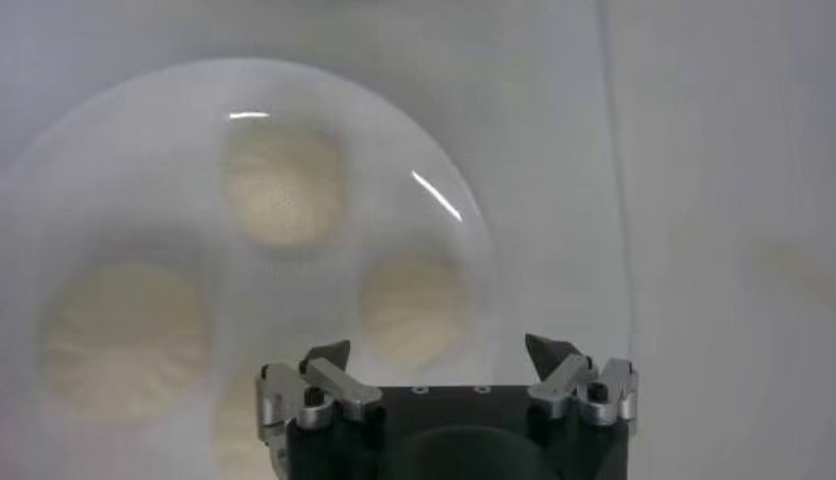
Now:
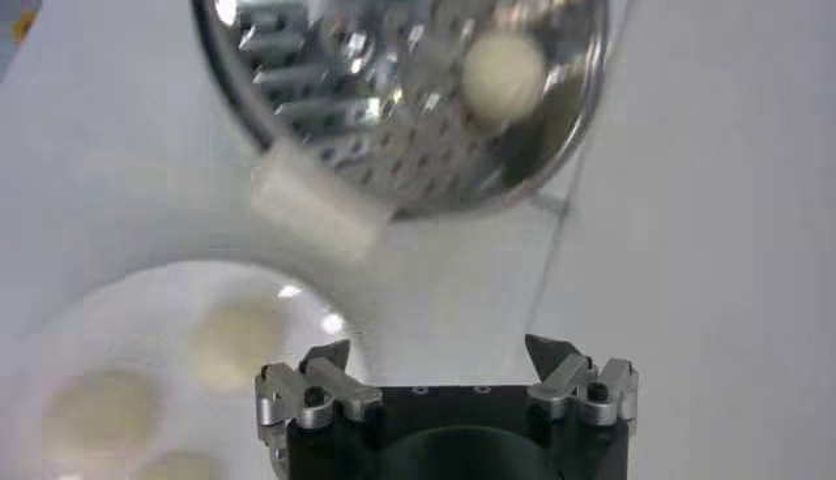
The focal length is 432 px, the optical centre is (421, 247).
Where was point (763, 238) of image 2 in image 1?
out of view
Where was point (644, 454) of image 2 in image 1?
[783, 225]
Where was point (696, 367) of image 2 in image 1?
[797, 114]
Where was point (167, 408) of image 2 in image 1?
[222, 303]
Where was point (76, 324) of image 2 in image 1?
[29, 194]
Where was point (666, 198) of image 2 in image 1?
out of view
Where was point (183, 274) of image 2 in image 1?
[166, 91]
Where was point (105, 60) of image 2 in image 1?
out of view
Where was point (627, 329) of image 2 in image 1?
[715, 85]
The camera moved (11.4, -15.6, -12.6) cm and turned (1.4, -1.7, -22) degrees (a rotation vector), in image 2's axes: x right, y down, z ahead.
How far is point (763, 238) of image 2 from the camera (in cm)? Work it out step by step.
In image 1: out of view, so can't triangulate
Depth ≈ 75.7 cm
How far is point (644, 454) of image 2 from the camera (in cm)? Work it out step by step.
In image 1: (783, 225)
Lens distortion: small
Corrected for the turn = (783, 225) rotated by (-1.4, 1.7, 22) degrees = (785, 378)
Disparity in x = 785 - 644 = 141 px
Pixels from centre = 785 - 421 = 364 px
Depth = (focal length * move right - pixels from centre * move ahead) / disparity = (432 * 11.4 - 364 * (-12.6)) / 141 = (4924.8 - (-4586.4)) / 141 = 9511.2 / 141 = 67.5 cm
